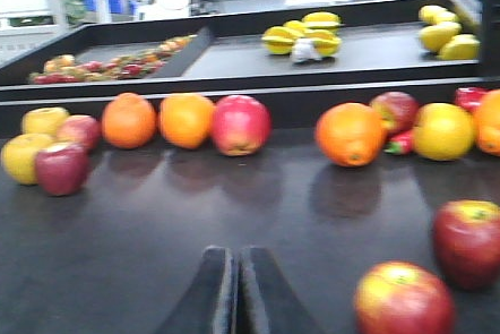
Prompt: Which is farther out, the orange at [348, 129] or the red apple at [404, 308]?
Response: The orange is more distant.

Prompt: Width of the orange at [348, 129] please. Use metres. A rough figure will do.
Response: Roughly 0.10 metres.

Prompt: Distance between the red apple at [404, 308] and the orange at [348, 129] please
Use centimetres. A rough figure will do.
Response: Approximately 40 centimetres.

